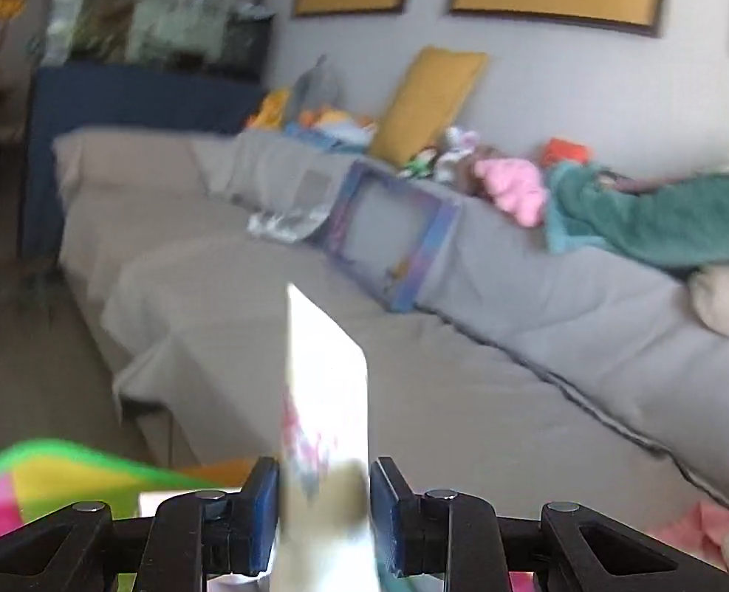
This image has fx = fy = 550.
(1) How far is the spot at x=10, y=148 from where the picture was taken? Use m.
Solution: 3.17
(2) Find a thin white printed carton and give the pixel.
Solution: x=325, y=410
